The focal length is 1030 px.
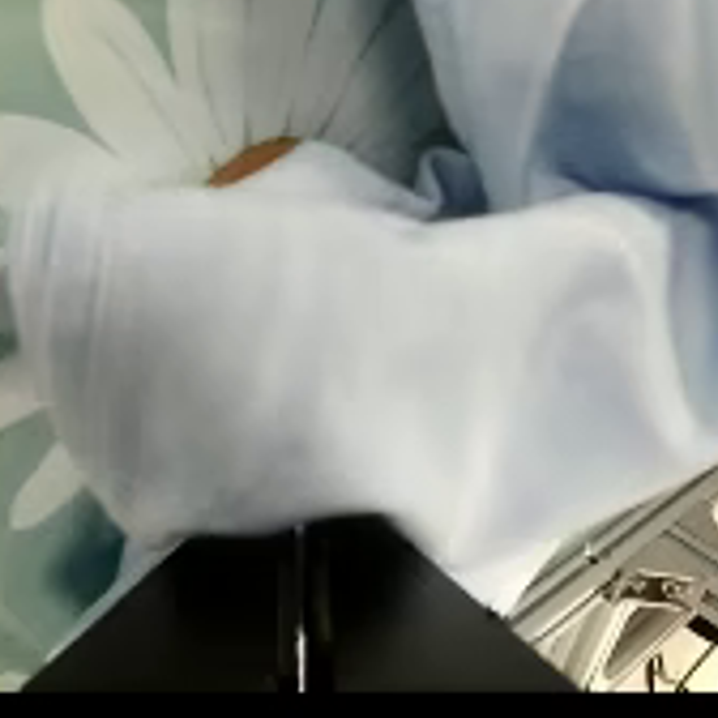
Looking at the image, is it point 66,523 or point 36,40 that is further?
point 66,523

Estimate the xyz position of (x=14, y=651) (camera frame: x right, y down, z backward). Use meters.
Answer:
(-0.060, 0.051, -0.177)

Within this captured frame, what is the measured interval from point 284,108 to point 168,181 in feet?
0.080

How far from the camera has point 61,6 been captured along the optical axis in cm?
12.9

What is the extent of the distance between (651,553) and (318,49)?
32.7cm

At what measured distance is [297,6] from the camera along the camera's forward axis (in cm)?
15.8

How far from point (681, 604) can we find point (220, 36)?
36.4cm

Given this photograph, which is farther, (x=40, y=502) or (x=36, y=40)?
(x=40, y=502)

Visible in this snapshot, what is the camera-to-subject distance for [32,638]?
0.588 ft

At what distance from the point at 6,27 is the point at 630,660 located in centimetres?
51.4

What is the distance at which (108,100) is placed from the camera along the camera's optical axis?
140 mm

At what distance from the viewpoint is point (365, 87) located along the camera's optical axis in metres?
0.175

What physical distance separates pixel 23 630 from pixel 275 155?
9.3 centimetres

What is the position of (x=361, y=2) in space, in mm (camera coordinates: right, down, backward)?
(0, -58, -166)

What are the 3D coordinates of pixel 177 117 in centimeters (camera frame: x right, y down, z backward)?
(-2.7, -3.6, -15.0)

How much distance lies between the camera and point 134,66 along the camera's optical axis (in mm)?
141

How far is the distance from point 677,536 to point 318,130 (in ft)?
1.083

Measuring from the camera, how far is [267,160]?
16.5 centimetres

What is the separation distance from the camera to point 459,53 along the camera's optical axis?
0.162 m

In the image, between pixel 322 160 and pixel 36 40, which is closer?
pixel 36 40

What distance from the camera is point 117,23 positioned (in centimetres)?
13.6
